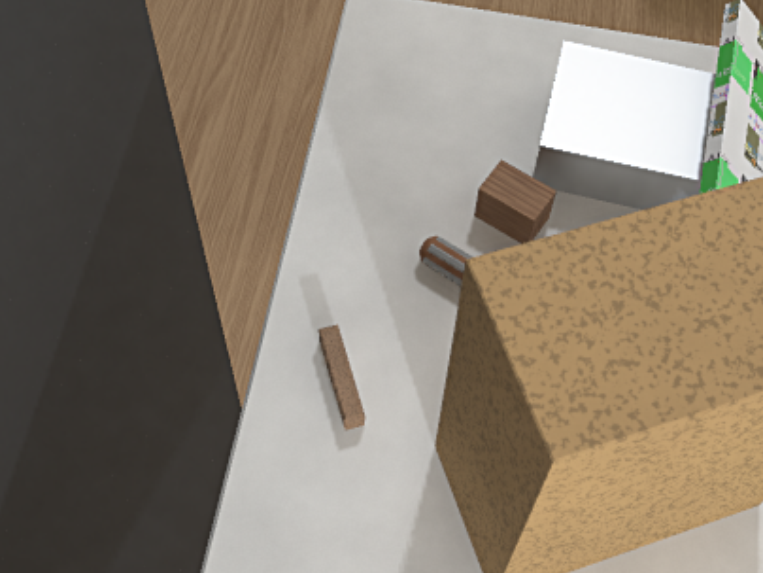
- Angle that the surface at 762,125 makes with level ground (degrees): 43
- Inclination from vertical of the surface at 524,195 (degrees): 90
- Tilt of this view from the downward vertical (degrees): 30
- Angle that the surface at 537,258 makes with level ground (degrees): 0
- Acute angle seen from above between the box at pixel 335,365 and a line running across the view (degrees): 74
